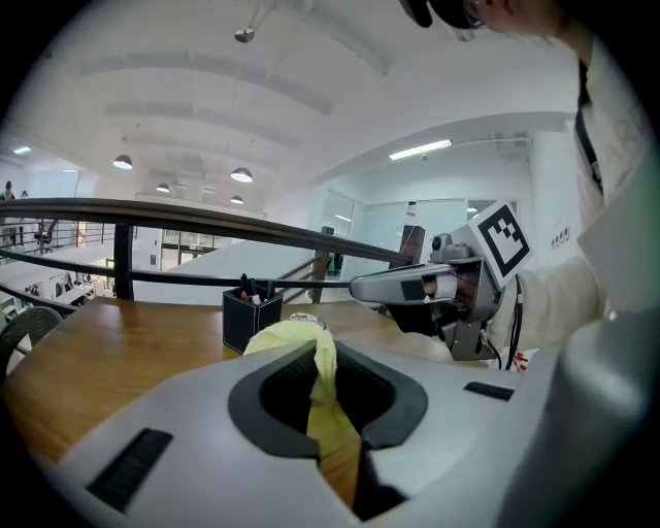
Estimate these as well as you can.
Q: Depth to the spot at pixel (349, 159), please. Tell me briefly.
A: The spot at pixel (349, 159) sits about 190 centimeters away.
Q: camera to the spot at pixel (336, 275) longer than camera to the spot at pixel (278, 304)? Yes or no?
A: Yes
Q: What depth does the camera see the spot at pixel (229, 192) at? Tell me briefly.
A: Depth: 492 centimeters.
Q: Need the closer of the spot at pixel (416, 186) and the spot at pixel (283, 157) to the camera. Tell me briefly.
A: Going with the spot at pixel (416, 186).
Q: Between the spot at pixel (336, 275) and the spot at pixel (278, 304), how far is it? Tell me briefly.
A: Just about 437 centimeters.
Q: I'd like to know the distance between the spot at pixel (221, 172) and the spot at pixel (416, 186). Tell me briefly.
A: Estimated: 611 centimeters.
Q: How far away does the spot at pixel (221, 172) sit from the point where this was shot? Tell me briefly.
A: The depth is 440 centimeters.
Q: In three-dimensional space, how far apart are the spot at pixel (229, 192) and the spot at pixel (349, 159)? Tell me briefly.
A: About 512 centimeters.
